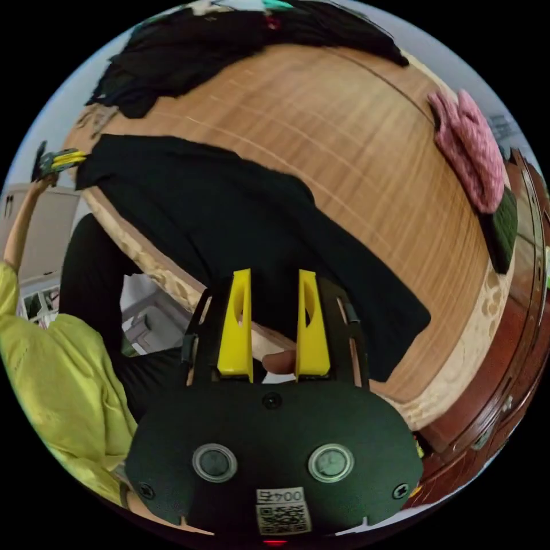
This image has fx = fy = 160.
I'd like the distance from the camera to the spot at [167, 303]. A rough figure will do. Tell me briefly. -> It's 773 mm away.
I'd like the distance from the camera to the spot at [268, 203]. A rough figure will do. Tell me briefly. -> It's 250 mm away.
I'd like the distance from the camera to the spot at [266, 200]. A rough figure will do. Tell me briefly. -> It's 249 mm away.
